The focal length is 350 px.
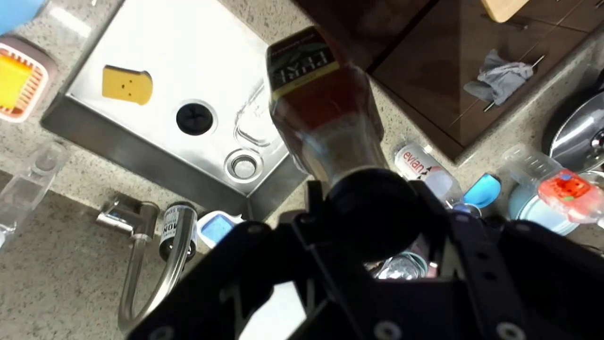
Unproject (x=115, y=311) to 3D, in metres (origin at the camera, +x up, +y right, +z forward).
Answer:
(-0.254, -0.341, 0.626)

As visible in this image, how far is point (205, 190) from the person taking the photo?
2.980 ft

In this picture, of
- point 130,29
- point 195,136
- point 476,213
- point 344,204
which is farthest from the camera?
point 476,213

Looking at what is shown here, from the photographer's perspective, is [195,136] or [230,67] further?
[195,136]

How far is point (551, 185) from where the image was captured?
866 millimetres

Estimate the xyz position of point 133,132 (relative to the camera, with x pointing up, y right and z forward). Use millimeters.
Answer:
(94, -421, 852)

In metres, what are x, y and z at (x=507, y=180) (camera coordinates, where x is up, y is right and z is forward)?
(-0.028, 0.619, 1.053)

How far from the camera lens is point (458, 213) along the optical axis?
0.428 ft

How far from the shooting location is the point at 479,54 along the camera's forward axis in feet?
3.706

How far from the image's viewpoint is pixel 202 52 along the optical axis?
31.28 inches

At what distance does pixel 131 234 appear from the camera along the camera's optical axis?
0.716m

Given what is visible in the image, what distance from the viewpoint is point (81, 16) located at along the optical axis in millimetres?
569

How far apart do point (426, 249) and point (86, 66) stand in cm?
83.3

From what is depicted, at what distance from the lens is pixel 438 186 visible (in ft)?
2.474

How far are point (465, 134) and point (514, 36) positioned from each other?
35.5cm

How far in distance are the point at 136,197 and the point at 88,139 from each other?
0.508 feet

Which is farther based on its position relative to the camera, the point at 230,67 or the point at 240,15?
the point at 230,67

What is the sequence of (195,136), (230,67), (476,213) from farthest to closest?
(476,213) > (195,136) > (230,67)

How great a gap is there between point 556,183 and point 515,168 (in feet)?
0.453

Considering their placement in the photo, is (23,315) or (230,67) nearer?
(23,315)

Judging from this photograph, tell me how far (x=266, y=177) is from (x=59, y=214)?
1.660 feet

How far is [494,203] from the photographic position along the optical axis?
3.621 feet

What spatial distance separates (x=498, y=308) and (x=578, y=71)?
109.0cm
